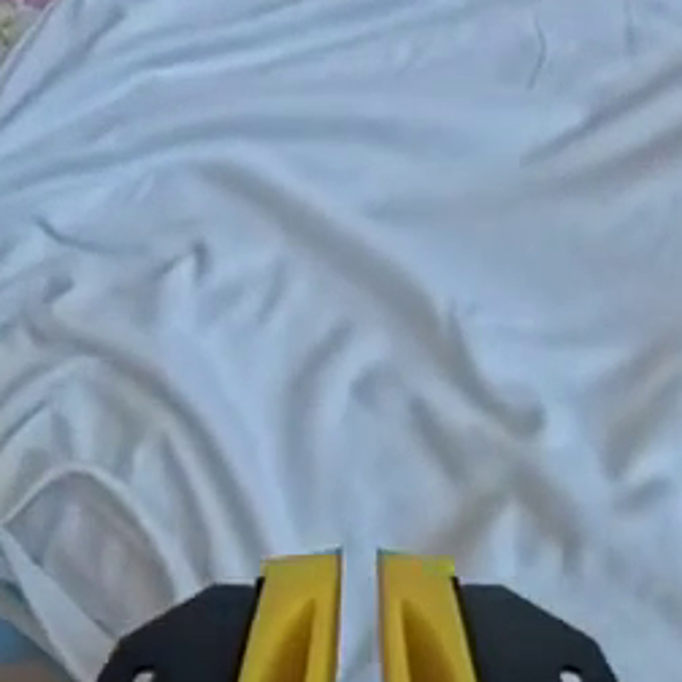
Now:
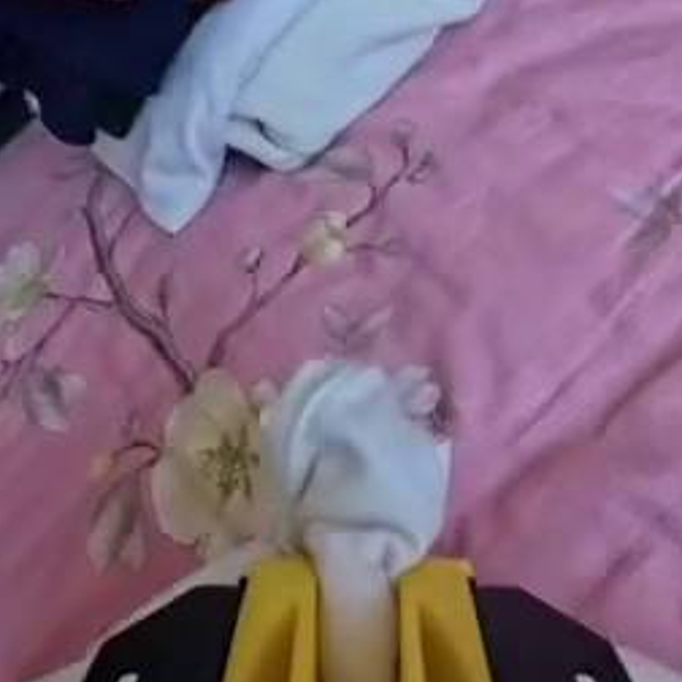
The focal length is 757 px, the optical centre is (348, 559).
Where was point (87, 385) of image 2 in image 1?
out of view
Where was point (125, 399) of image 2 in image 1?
out of view
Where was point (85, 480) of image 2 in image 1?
out of view
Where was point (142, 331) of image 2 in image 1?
out of view
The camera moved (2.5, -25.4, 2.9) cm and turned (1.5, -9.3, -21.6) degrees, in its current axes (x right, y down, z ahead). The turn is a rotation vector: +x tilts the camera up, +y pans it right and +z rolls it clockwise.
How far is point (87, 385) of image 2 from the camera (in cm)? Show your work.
Same point in image 1: out of view, so can't triangulate
Depth by eye ~ 35.0 cm
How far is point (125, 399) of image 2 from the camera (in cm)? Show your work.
Same point in image 1: out of view, so can't triangulate
Depth by eye ~ 33.6 cm
